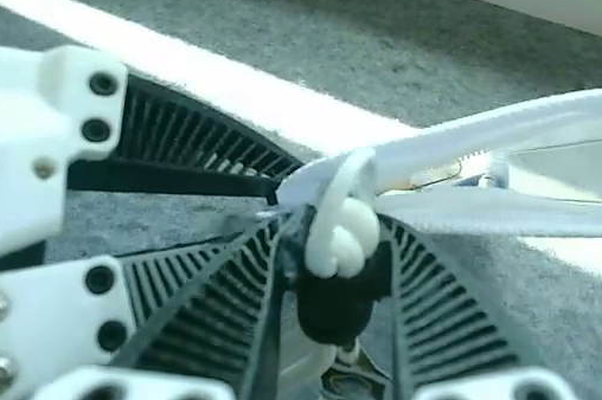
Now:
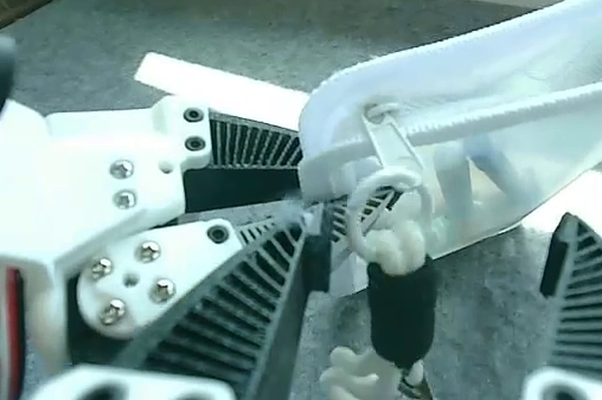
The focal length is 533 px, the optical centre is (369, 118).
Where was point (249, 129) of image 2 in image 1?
moved
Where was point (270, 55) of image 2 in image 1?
out of view
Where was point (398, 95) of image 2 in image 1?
moved
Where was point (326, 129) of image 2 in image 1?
moved
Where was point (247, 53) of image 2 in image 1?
out of view
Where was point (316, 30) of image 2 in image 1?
out of view
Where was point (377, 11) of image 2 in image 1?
out of view
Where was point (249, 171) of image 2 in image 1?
moved
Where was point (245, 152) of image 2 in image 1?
moved
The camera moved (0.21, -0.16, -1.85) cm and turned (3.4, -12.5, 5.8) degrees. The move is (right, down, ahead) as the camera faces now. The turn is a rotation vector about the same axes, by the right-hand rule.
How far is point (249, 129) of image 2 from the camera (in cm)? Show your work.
In image 1: it moved, so can't triangulate
Depth ~ 17.8 cm
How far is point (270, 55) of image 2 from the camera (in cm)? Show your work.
In image 1: out of view, so can't triangulate
Depth ~ 51.2 cm
